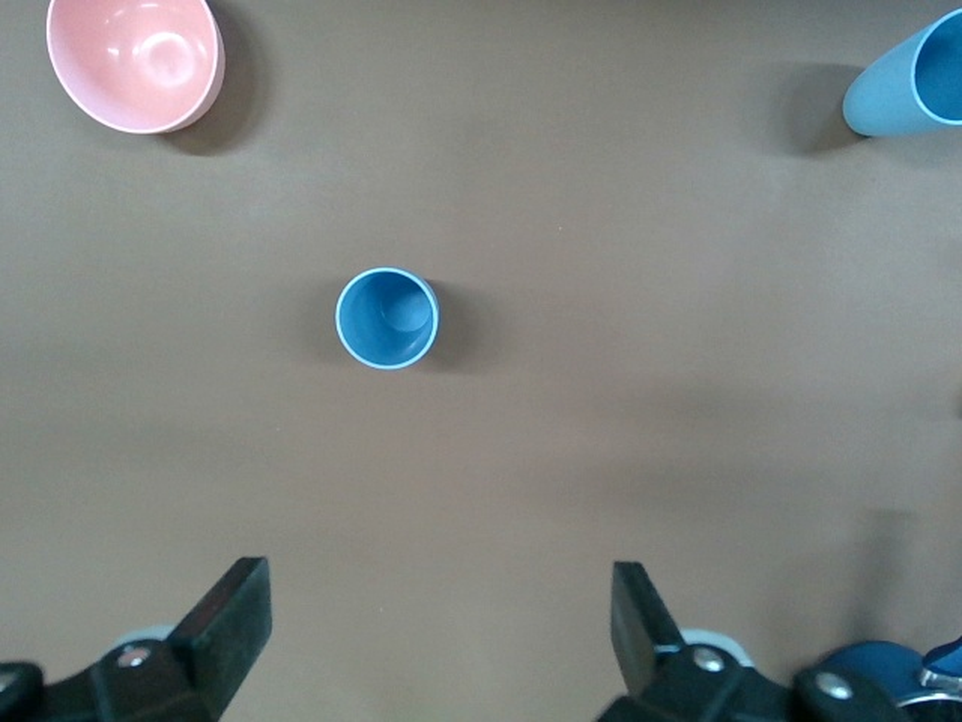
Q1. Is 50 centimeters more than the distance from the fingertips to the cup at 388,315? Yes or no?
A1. Yes

